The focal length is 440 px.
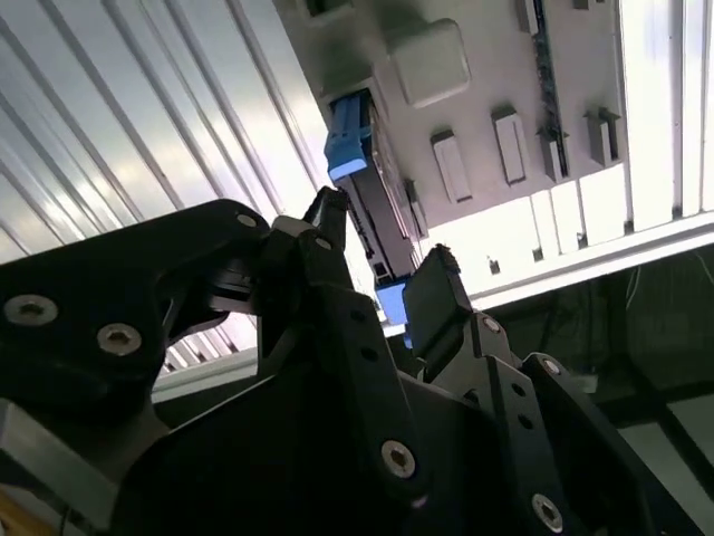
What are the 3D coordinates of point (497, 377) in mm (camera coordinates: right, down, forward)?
(30, 23, 92)

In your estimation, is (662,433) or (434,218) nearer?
(434,218)

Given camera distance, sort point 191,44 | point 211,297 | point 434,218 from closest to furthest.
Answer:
point 211,297, point 191,44, point 434,218

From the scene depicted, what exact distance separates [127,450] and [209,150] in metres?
0.329

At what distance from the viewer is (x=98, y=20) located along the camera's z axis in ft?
1.004

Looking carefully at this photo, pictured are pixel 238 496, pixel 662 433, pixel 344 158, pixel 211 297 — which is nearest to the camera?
pixel 238 496

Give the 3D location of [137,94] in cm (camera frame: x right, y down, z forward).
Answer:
(-16.4, -13.0, 33.2)

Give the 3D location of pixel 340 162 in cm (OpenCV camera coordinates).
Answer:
(-0.6, -4.4, 18.9)

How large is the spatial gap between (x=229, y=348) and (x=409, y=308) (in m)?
0.366

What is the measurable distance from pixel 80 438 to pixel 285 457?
28 mm

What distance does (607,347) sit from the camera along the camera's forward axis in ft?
5.103

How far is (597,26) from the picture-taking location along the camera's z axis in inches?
11.70

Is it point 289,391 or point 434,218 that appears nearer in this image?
point 289,391

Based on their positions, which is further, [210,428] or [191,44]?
[191,44]

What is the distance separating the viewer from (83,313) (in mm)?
65

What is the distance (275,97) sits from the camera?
333mm

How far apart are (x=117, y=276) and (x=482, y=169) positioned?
1.048 ft

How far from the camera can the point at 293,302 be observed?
0.338ft

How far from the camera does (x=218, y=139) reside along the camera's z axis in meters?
0.350

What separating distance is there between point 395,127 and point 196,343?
30.3cm

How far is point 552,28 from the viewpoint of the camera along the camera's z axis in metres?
0.296

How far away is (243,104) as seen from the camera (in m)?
0.335
